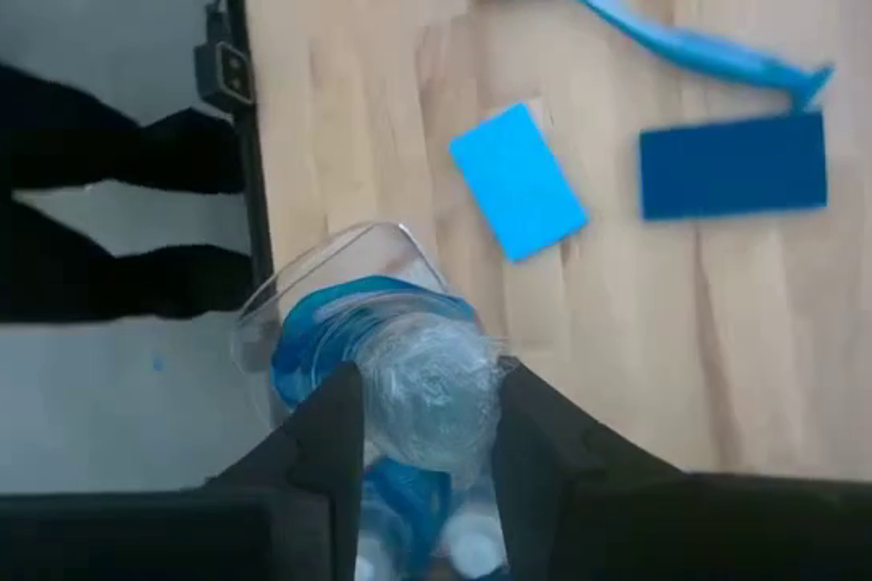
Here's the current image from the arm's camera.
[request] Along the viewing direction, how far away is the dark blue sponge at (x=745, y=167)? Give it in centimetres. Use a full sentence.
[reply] The dark blue sponge at (x=745, y=167) sits 34 centimetres from the camera.
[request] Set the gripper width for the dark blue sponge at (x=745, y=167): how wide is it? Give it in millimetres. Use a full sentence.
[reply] Side to side, the width of the dark blue sponge at (x=745, y=167) is about 60 millimetres.
